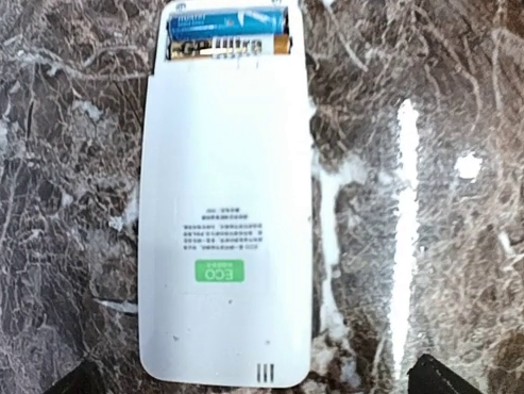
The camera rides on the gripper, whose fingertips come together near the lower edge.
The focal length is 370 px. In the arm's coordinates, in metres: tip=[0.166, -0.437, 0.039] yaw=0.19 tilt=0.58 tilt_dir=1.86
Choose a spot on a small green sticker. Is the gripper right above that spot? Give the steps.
Small green sticker: pixel (207, 269)
Spot straight below the gripper: (259, 374)
Gap right in the image: about -0.015 m
Gap up in the image: about 0.032 m
Image right, in the arm's axes = (cos(yaw), sin(yaw)) = (cos(0.19), sin(0.19)) = (0.982, 0.189)
Image up, in the arm's axes = (-sin(yaw), cos(yaw)) = (-0.189, 0.982)
Move = gap right * image right + gap up * image up = -0.015 * (0.982, 0.189) + 0.032 * (-0.189, 0.982) = (-0.021, 0.029) m
Goal = tip + move = (0.166, -0.437) + (-0.021, 0.029) = (0.145, -0.408) m
Distance to move = sqrt((-0.021)^2 + 0.029^2) = 0.036 m
Lined up (within 0.02 m)? 0.036 >= 0.02, so no
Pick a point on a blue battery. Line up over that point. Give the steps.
Blue battery: pixel (250, 21)
Spot straight below the gripper: (259, 374)
Gap right in the image: about -0.001 m
Gap up in the image: about 0.117 m
Image right, in the arm's axes = (cos(yaw), sin(yaw)) = (cos(0.19), sin(0.19)) = (0.982, 0.189)
Image up, in the arm's axes = (-sin(yaw), cos(yaw)) = (-0.189, 0.982)
Move = gap right * image right + gap up * image up = -0.001 * (0.982, 0.189) + 0.117 * (-0.189, 0.982) = (-0.023, 0.115) m
Goal = tip + move = (0.166, -0.437) + (-0.023, 0.115) = (0.143, -0.322) m
Distance to move = sqrt((-0.023)^2 + 0.115^2) = 0.117 m
Lined up before moving (within 0.02 m)? 0.117 >= 0.02, so no
